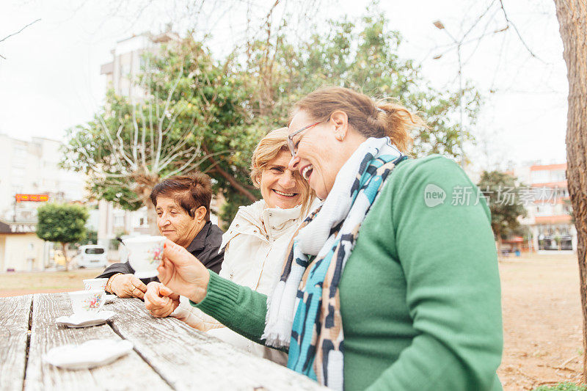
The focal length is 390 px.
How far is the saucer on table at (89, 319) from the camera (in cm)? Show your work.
Edges: (55, 322), (115, 314)
Physical size ≈ 24.8 cm
Size in the image = √((115 - 55)² + (322 - 314)²) = 61 px
Distance from the camera = focal length × physical size / size in the image = 390 × 24.8 / 61 = 158.6 cm
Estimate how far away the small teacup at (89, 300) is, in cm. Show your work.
Edges: (70, 303), (104, 299)
Physical size ≈ 14.0 cm
Size in the image = √((104 - 70)² + (303 - 299)²) = 34 px
Distance from the camera = focal length × physical size / size in the image = 390 × 14.0 / 34 = 160.6 cm
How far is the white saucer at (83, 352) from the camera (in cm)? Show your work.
Edges: (46, 362), (133, 345)
Physical size ≈ 23.5 cm
Size in the image = √((133 - 46)² + (362 - 345)²) = 89 px
Distance from the camera = focal length × physical size / size in the image = 390 × 23.5 / 89 = 103.0 cm
